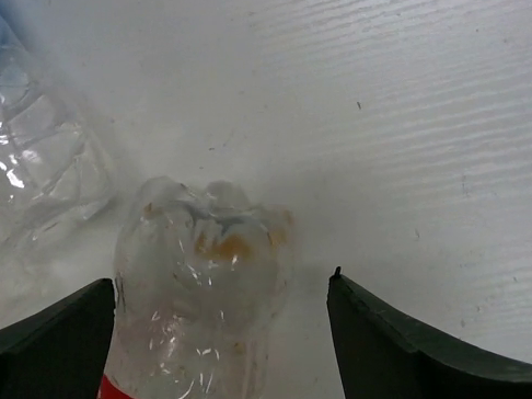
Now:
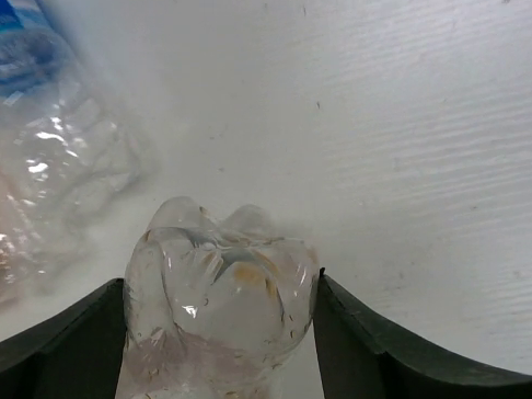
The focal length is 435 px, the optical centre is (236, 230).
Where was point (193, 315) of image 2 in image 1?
moved
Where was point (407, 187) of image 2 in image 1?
[476, 214]
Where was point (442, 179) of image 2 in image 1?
[523, 202]
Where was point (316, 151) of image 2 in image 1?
[355, 167]
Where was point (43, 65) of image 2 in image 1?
out of view
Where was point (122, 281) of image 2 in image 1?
on the gripper
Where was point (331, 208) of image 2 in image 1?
[373, 240]
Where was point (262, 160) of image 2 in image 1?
[281, 179]
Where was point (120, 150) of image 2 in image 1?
[88, 166]
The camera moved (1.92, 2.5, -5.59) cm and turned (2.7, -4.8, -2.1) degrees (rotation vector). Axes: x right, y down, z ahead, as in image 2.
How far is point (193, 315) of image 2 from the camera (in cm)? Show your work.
Match in image 1: it moved, so can't triangulate
Estimated depth ≈ 12.2 cm
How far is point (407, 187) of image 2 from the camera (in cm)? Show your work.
Match in image 1: (476, 214)
Lens distortion: small
Without the rotation = (476, 214) rotated by (-2.7, 4.8, 2.1) degrees = (526, 244)
Parallax in x = 526 - 407 = 119 px
Pixels from centre = 526 - 236 = 290 px
Depth = (focal length * move right - pixels from centre * move ahead) / parallax = (435 * 1.92 - 290 * (-5.59)) / 119 = (835.2 - (-1621.1)) / 119 = 2456.3 / 119 = 20.6 cm
